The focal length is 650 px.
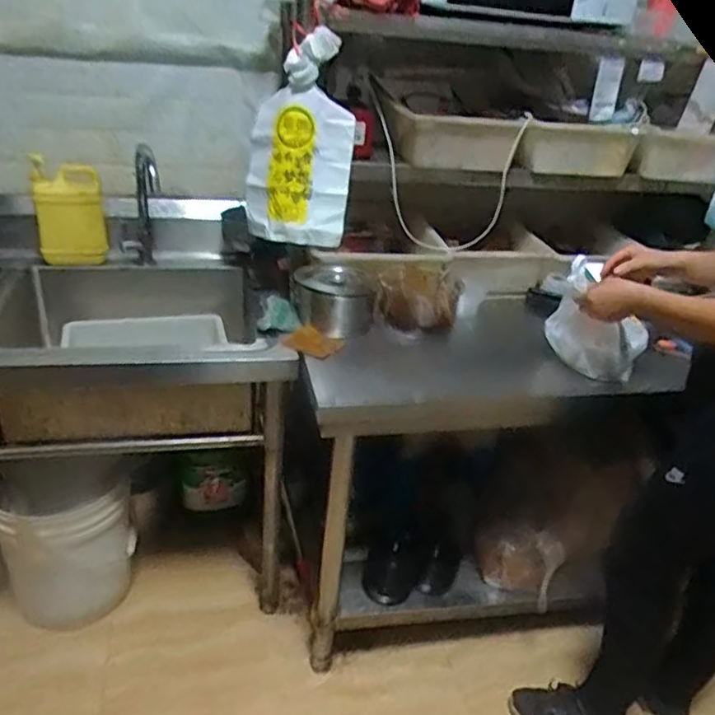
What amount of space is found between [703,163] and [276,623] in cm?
157.2

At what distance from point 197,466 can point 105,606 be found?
411 millimetres

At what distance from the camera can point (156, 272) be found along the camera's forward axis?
5.201ft

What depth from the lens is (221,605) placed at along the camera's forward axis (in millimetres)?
1649

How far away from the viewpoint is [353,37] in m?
1.322

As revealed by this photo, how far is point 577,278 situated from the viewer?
119.2 cm

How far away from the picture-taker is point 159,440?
4.411ft

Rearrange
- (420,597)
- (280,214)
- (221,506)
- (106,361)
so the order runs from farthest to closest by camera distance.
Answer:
(221,506)
(420,597)
(280,214)
(106,361)

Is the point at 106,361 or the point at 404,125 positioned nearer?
the point at 106,361

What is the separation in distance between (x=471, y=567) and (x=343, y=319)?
2.320ft

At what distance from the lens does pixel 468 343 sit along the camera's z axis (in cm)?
158.0

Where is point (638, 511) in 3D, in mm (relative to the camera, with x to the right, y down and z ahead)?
(503, 275, 1162)

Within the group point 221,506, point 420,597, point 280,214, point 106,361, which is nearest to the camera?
point 106,361

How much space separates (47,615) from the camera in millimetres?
1561

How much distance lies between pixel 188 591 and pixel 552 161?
139.3 cm

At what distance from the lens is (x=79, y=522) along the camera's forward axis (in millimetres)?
1479

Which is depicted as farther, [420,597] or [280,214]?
[420,597]

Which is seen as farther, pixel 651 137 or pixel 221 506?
pixel 221 506

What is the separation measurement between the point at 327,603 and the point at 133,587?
0.584 metres

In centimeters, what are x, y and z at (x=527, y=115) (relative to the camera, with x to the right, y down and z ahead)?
(37.8, -53.8, 144.4)

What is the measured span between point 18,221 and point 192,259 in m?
0.390

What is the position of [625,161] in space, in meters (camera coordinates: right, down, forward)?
(0.611, -0.448, 1.479)

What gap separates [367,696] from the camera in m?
1.490
